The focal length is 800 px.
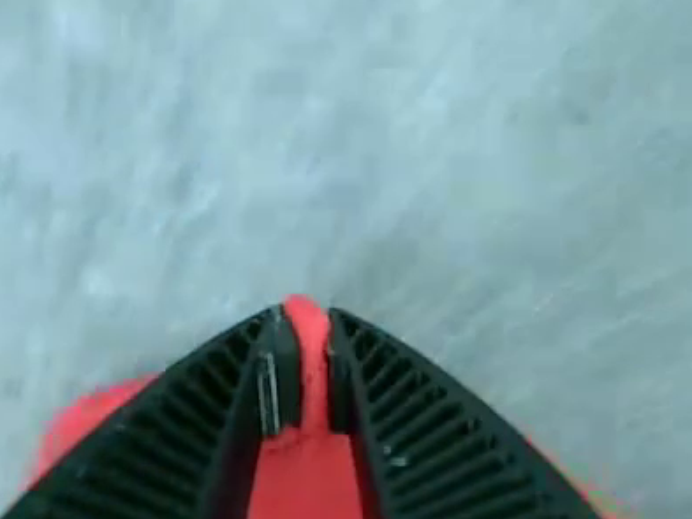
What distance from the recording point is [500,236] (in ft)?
0.504

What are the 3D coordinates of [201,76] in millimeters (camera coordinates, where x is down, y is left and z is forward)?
(-31, 24, 132)

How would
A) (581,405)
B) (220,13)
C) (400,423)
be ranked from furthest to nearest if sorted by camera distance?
1. (581,405)
2. (220,13)
3. (400,423)

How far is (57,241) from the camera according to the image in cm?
13.6

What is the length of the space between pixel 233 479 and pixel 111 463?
0.61 inches

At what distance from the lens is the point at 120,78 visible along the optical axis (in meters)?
0.129

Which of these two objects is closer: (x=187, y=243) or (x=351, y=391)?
(x=351, y=391)

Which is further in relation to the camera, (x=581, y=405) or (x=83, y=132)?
(x=581, y=405)

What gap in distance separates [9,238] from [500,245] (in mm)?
88

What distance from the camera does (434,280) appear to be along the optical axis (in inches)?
6.04

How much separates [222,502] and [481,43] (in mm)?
89

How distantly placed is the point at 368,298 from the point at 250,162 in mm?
34

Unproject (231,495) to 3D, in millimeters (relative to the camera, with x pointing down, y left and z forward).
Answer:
(29, 14, 101)

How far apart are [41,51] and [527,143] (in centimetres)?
8.6

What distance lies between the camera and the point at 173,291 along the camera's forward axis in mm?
143

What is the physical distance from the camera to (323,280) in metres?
0.148

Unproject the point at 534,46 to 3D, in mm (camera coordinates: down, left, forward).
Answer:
(-39, -34, 143)

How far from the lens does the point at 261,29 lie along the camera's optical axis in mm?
132

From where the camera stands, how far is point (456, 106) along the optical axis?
0.471 ft

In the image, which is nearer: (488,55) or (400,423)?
(400,423)

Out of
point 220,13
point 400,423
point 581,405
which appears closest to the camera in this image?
point 400,423

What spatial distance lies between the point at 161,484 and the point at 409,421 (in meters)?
0.032

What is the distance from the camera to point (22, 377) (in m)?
0.141
